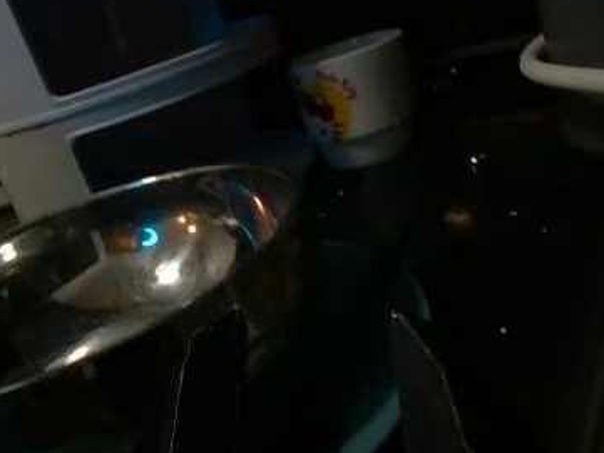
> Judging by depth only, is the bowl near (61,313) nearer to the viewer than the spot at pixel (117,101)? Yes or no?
yes
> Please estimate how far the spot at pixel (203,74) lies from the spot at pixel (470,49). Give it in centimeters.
20.2 cm
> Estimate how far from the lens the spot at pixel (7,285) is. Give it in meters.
0.270 m
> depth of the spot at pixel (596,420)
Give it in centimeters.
24.4 cm
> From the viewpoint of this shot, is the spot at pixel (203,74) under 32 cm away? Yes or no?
no
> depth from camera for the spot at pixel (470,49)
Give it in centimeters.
50.0 cm
